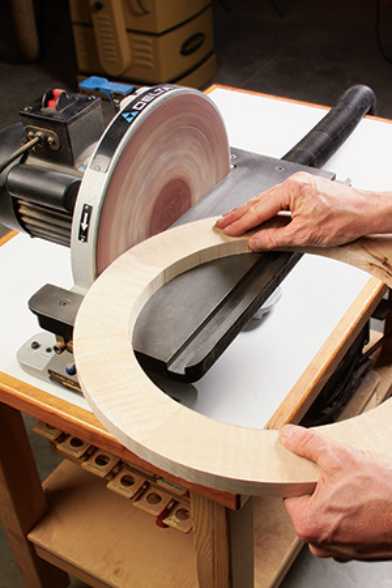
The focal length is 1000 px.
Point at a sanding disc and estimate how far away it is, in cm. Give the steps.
Position in the image: (148, 173)
Opposite edges: (75, 280), (205, 97)
Size in pixels = √((205 − 75)² + (280 − 97)²) = 224 px
Real size ≈ 28.8 cm
Distance from the camera = focal length × real size / size in pixels = 1000 × 28.8 / 224 = 128.6 cm
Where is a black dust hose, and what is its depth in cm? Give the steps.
Position in the image: (333, 128)
Opposite edges: (294, 162), (371, 90)
Size in pixels = √((371 − 294)² + (162 − 90)²) = 105 px
Real size ≈ 17.5 cm
Distance from the camera = focal length × real size / size in pixels = 1000 × 17.5 / 105 = 166.7 cm
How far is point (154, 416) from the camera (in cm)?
105.4
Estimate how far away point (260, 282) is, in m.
1.237
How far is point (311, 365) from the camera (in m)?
1.266
